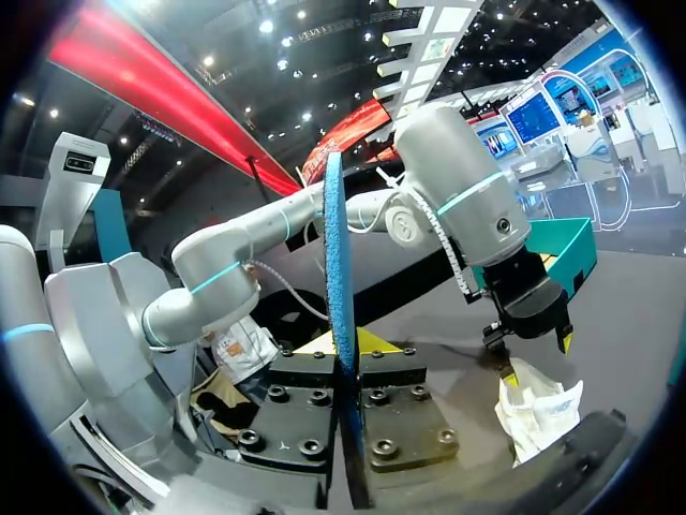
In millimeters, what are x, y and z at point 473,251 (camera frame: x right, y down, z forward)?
(133, 5, 216)

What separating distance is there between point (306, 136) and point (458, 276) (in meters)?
7.583

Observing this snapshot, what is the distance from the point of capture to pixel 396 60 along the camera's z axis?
475.8 cm

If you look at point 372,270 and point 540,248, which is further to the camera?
point 372,270

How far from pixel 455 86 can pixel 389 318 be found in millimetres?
8606

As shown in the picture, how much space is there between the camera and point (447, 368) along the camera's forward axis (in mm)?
474

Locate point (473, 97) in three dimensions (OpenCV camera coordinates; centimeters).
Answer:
(451.0, -541.1, 596.2)

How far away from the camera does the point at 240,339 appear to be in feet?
3.853

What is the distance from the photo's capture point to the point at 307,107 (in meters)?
5.680

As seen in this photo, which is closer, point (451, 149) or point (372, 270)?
point (451, 149)

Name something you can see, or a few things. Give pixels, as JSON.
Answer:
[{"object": "insole", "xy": [334, 269]}]

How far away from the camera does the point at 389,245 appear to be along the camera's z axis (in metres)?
2.688

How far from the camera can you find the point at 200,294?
0.338 m

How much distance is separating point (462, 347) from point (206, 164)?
7366 mm

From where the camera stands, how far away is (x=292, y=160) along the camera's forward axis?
6932mm

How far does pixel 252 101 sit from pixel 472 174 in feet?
20.569

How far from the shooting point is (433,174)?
220mm

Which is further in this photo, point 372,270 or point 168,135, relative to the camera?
point 168,135
